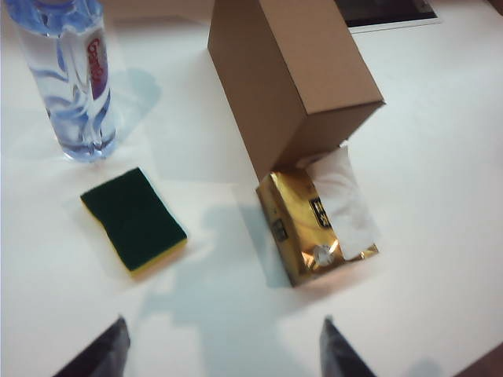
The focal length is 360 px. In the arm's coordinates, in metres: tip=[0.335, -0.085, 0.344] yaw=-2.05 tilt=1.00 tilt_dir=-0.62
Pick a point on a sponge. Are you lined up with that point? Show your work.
Sponge: pixel (140, 227)
Spot straight below the gripper: (176, 363)
Offset right in the picture: about -0.058 m
Offset up in the picture: about 0.129 m
Picture right, in the arm's axes = (cos(yaw), sin(yaw)) = (cos(-2.05), sin(-2.05)) = (-0.461, -0.887)
Picture up, in the arm's axes = (-sin(yaw), cos(yaw)) = (0.887, -0.461)
Move = offset right * picture right + offset up * picture up = -0.058 * (-0.461, -0.887) + 0.129 * (0.887, -0.461) = (0.141, -0.008) m
Goal = tip + move = (0.335, -0.085) + (0.141, -0.008) = (0.476, -0.093) m
Distance to move = sqrt(0.141^2 + (-0.008)^2) = 0.141 m
Lined up (within 0.02 m)? 0.141 >= 0.02, so no
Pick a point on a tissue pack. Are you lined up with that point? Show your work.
Tissue pack: pixel (306, 239)
Spot straight below the gripper: (176, 363)
Offset right in the picture: about 0.125 m
Offset up in the picture: about 0.127 m
Picture right, in the arm's axes = (cos(yaw), sin(yaw)) = (cos(-2.05), sin(-2.05)) = (-0.461, -0.887)
Picture up, in the arm's axes = (-sin(yaw), cos(yaw)) = (0.887, -0.461)
Move = offset right * picture right + offset up * picture up = 0.125 * (-0.461, -0.887) + 0.127 * (0.887, -0.461) = (0.055, -0.169) m
Goal = tip + move = (0.335, -0.085) + (0.055, -0.169) = (0.390, -0.254) m
Distance to move = sqrt(0.055^2 + (-0.169)^2) = 0.178 m
Lined up (within 0.02 m)? 0.178 >= 0.02, so no
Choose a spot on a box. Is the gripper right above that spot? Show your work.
Box: pixel (301, 89)
Spot straight below the gripper: (176, 363)
Offset right in the picture: about 0.077 m
Offset up in the picture: about 0.226 m
Picture right, in the arm's axes = (cos(yaw), sin(yaw)) = (cos(-2.05), sin(-2.05)) = (-0.461, -0.887)
Picture up, in the arm's axes = (-sin(yaw), cos(yaw)) = (0.887, -0.461)
Move = offset right * picture right + offset up * picture up = 0.077 * (-0.461, -0.887) + 0.226 * (0.887, -0.461) = (0.165, -0.172) m
Goal = tip + move = (0.335, -0.085) + (0.165, -0.172) = (0.500, -0.257) m
Distance to move = sqrt(0.165^2 + (-0.172)^2) = 0.238 m
Lined up (within 0.02 m)? 0.238 >= 0.02, so no
